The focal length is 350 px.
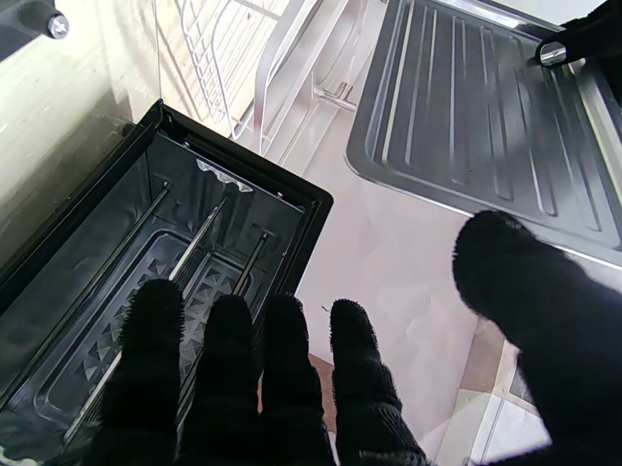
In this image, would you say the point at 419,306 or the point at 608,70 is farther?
the point at 419,306

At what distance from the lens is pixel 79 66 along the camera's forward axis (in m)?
0.225

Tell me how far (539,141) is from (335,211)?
1.606ft

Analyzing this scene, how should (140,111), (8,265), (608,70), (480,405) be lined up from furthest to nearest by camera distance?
(480,405) > (140,111) > (608,70) > (8,265)

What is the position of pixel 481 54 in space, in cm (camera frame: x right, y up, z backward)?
(12.8, 13.5, -26.3)

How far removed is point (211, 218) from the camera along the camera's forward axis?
38.0 centimetres

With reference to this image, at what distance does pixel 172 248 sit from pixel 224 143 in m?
0.192

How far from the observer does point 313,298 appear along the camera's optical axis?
0.633 m

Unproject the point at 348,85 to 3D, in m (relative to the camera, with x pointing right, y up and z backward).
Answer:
(0.084, 0.332, -0.794)

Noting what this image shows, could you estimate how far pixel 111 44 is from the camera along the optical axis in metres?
0.244

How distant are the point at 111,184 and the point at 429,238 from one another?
61.0 centimetres

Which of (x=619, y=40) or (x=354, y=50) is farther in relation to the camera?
(x=354, y=50)

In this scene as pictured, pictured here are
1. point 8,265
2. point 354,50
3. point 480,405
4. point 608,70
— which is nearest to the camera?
point 8,265

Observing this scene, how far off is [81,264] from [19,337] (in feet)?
0.255

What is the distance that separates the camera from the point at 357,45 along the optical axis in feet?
2.710

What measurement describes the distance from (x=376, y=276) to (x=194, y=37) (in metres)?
0.494

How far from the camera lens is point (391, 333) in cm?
65.2

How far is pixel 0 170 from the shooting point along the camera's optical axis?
8.14 inches

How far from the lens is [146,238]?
16.32 inches

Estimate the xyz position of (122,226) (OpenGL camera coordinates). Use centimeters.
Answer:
(-19.9, 0.7, -37.5)

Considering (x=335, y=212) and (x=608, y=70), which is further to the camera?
(x=335, y=212)

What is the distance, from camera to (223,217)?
1.211 feet

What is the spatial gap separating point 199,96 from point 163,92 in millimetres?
89
